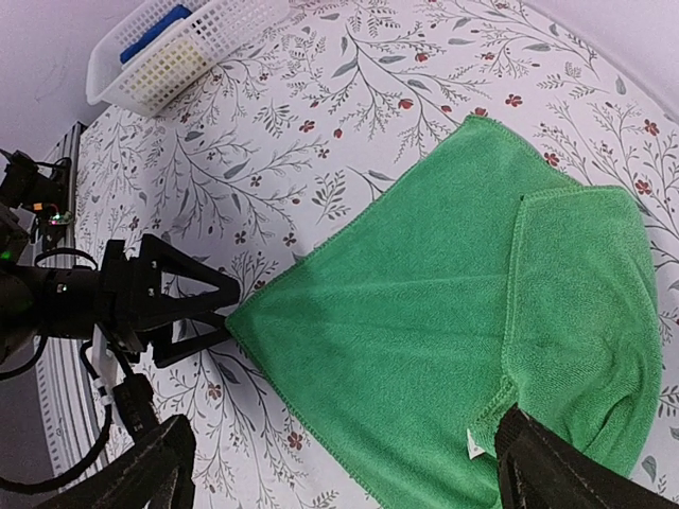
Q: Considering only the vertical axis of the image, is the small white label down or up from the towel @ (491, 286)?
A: down
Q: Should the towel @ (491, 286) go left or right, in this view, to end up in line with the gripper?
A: left
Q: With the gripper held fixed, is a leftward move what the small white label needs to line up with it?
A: Yes
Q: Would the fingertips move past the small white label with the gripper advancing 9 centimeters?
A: Yes
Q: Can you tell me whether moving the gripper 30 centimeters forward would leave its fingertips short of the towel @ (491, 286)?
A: No
